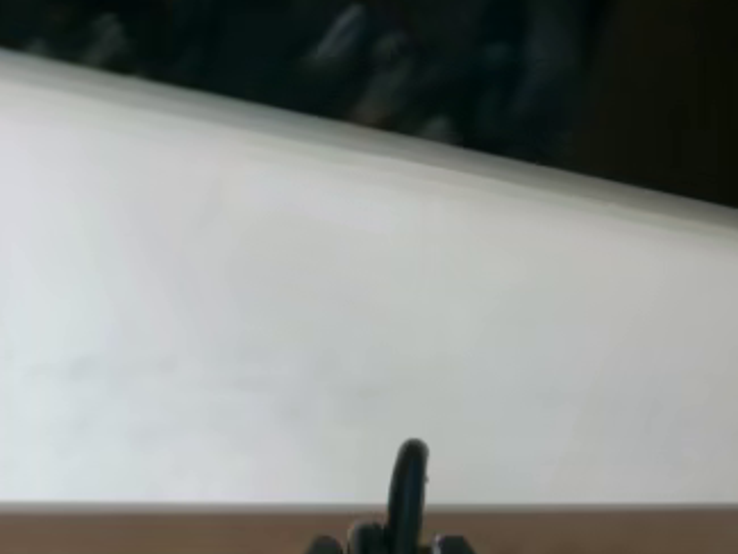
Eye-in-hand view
Question: Estimate how far from the lens the point at (x=532, y=532) is. Roughly is fine.
Answer: 81 cm

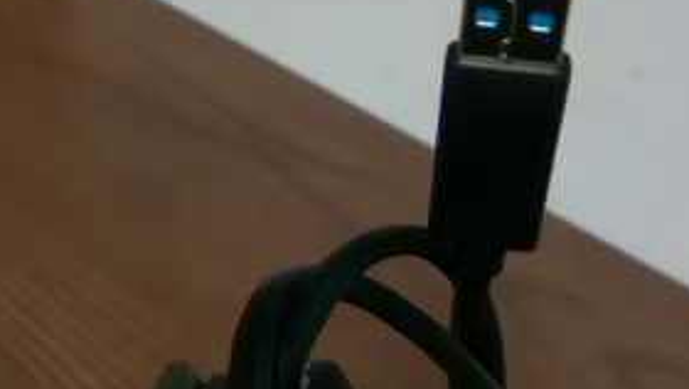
Question: Estimate how far from the lens the point at (x=439, y=6) is. Roughly is fine.
Answer: 60 cm

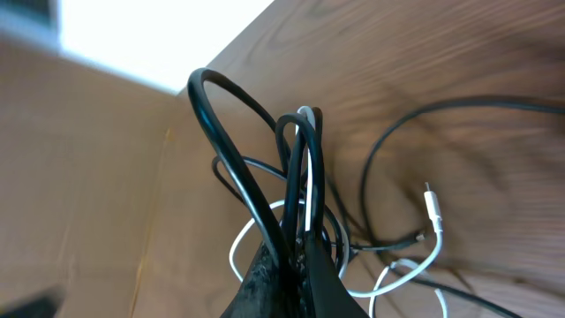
Question: Estimate how far from the lens the point at (x=106, y=178) is. Roughly is fine.
Answer: 86 cm

